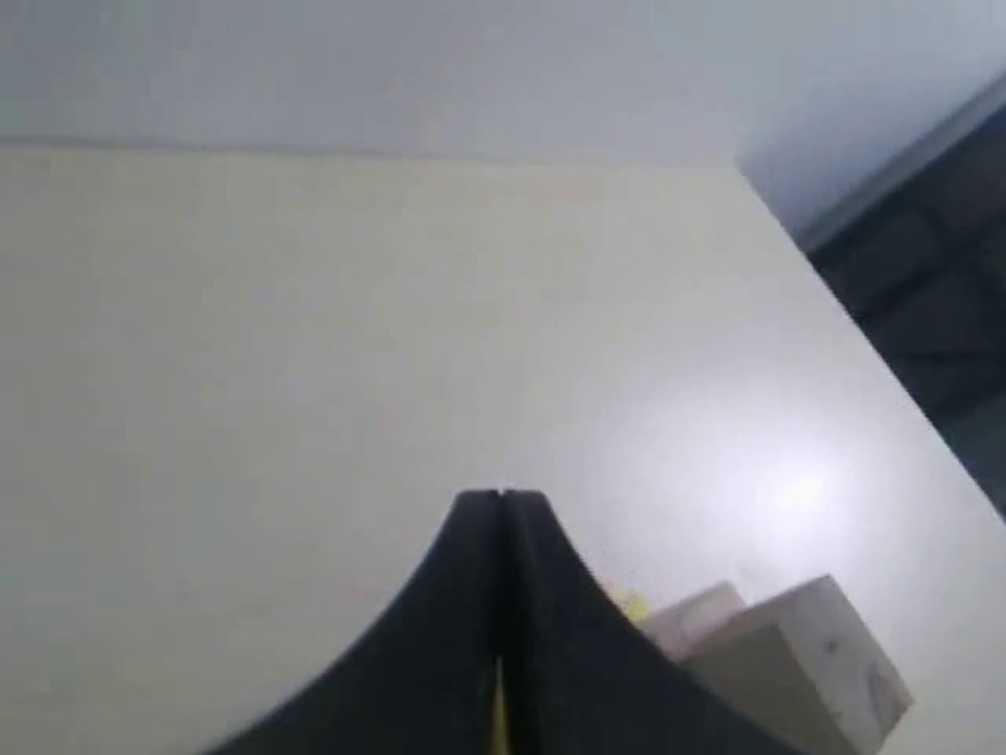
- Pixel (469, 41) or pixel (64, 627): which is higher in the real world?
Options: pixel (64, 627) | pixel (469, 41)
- pixel (469, 41)
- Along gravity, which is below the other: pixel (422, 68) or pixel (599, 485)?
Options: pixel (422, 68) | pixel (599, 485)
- pixel (599, 485)
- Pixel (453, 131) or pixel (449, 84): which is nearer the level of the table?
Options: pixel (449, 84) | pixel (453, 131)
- pixel (453, 131)
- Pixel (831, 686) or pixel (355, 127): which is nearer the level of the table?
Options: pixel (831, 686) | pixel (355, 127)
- pixel (355, 127)
